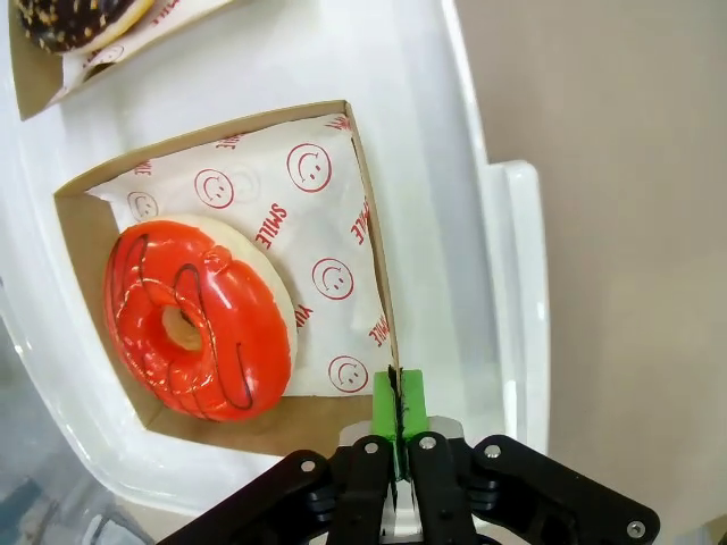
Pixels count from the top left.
[request] how far the spot at pixel column 164, row 372 from the spot at pixel column 344, row 94
I need it in m. Roughly is fine. Digits only.
[reply] 0.14
[request] Please give distance of the spot at pixel column 387, row 82 from the spot at pixel column 594, row 273. I need it in m. Roughly is fine. Digits only.
[reply] 0.11
[request] Estimate the camera's range to the spot at pixel column 645, row 200. I need it in m. Roughly is fine. Digits only.
[reply] 0.14
